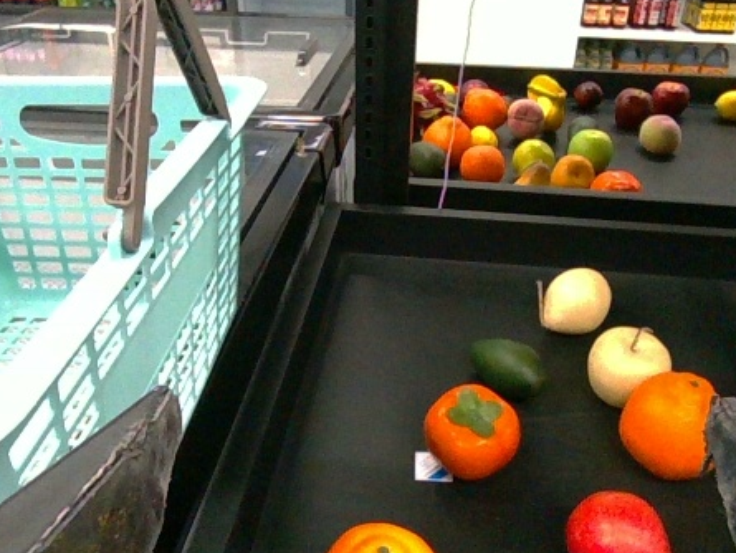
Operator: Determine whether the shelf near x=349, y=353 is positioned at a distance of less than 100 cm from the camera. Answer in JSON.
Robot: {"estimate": true}
